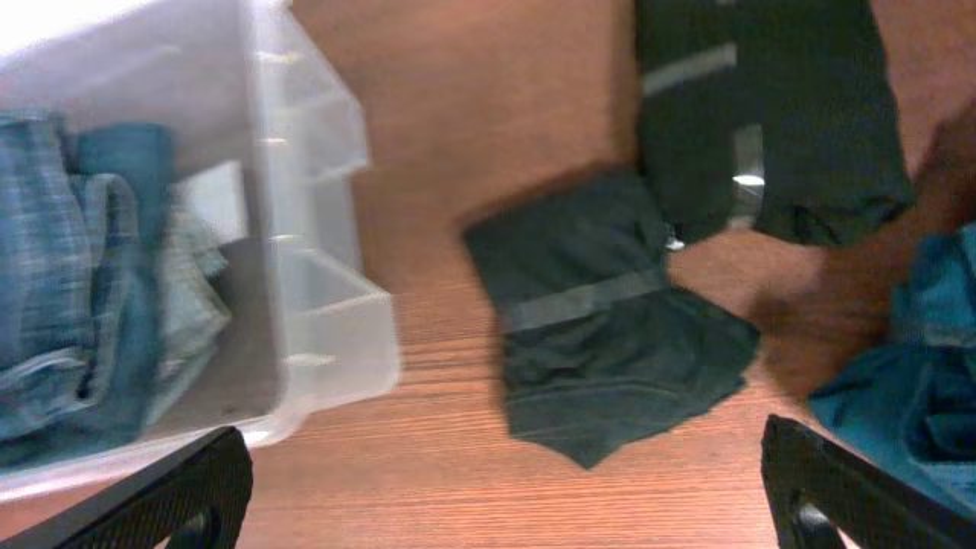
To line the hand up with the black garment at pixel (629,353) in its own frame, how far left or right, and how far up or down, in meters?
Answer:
0.077 m right, 0.079 m down
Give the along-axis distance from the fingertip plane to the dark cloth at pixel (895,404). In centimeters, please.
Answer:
approx. 10.6 cm
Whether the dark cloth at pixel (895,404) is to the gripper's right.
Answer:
yes
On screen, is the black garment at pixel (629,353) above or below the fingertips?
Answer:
above
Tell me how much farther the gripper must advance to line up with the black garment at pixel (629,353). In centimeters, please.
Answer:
approx. 15.3 cm
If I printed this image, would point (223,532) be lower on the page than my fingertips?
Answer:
yes
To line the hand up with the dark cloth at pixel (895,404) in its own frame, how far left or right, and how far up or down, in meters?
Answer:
0.185 m right, 0.075 m down
